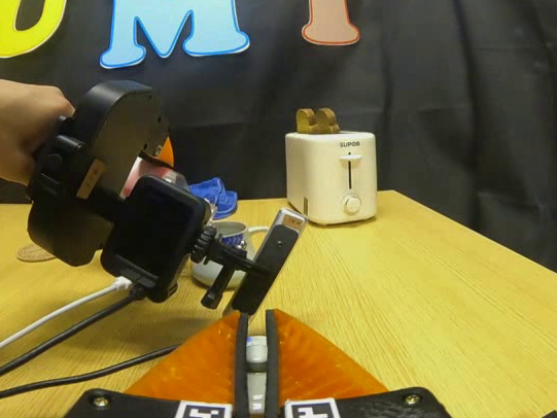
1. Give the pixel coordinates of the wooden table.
(467, 307)
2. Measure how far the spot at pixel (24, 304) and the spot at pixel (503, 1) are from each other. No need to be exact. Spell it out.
One hundred five centimetres
